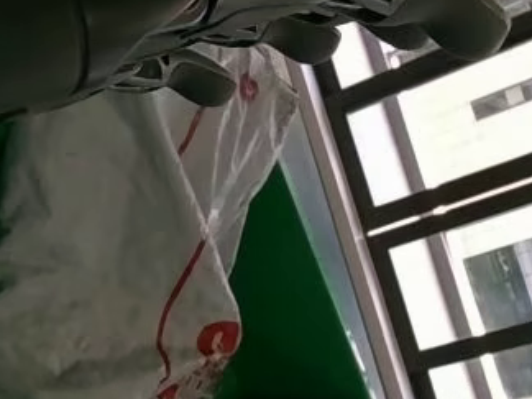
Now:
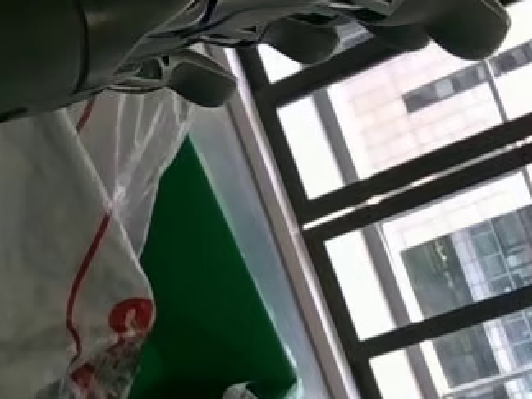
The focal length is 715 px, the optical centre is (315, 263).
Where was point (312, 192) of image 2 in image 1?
[378, 199]
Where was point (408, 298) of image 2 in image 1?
[469, 309]
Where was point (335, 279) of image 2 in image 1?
[397, 288]
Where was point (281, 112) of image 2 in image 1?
[350, 118]
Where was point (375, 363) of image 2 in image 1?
[433, 374]
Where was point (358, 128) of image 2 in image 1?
[426, 136]
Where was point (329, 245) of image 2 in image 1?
[392, 253]
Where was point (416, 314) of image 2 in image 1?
[477, 326]
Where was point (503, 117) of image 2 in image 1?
out of view
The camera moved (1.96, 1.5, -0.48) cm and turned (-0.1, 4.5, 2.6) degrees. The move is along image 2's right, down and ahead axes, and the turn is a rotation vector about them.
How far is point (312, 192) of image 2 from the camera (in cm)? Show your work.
In image 1: (378, 199)
Lens distortion: small
Without the rotation = (378, 199) rotated by (0.1, -4.5, -2.6) degrees = (319, 196)
Parallax in x = 319 − 312 = 7 px, too small to triangulate
Depth ≈ 301.8 cm
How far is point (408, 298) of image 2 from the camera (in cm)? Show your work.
In image 1: (469, 309)
Lens distortion: small
Without the rotation = (469, 309) rotated by (0.1, -4.5, -2.6) degrees = (413, 301)
Parallax in x = 413 − 408 = 5 px, too small to triangulate
Depth ≈ 291.5 cm
